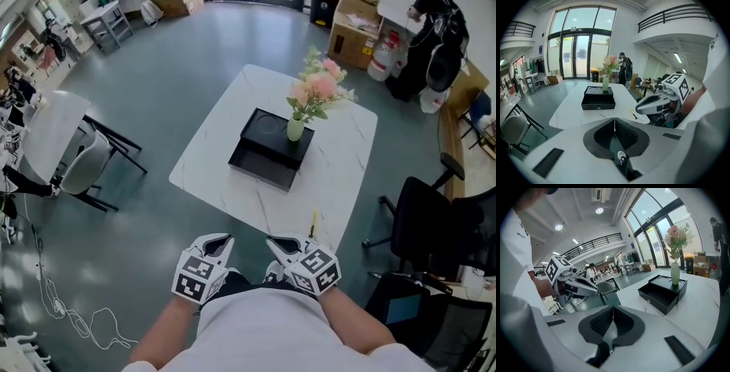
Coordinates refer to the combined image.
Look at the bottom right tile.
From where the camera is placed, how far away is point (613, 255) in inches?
198.89

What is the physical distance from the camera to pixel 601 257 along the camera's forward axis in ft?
15.726

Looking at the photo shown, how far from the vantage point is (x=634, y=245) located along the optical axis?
3.420 metres

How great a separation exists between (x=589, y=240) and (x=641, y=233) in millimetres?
3885

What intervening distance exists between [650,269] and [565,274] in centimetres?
357.4

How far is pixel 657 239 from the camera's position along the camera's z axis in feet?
6.679

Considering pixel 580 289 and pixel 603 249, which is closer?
pixel 580 289

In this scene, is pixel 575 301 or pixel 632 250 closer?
pixel 575 301

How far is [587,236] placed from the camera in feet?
11.634

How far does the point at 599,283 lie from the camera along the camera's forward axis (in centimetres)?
123.3

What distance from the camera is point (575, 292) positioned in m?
0.139

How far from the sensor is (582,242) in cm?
358.9

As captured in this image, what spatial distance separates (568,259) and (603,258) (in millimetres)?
3100

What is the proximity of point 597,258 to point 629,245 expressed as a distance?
299.7cm

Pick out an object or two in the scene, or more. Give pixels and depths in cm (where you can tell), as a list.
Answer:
- table (700, 314)
- open-drawered box (661, 294): 27.8 cm

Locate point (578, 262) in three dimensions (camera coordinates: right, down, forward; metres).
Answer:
(-2.767, -1.302, 3.684)

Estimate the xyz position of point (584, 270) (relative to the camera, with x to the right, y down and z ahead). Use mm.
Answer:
(-2319, -705, 3990)

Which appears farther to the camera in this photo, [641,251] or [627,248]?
[627,248]
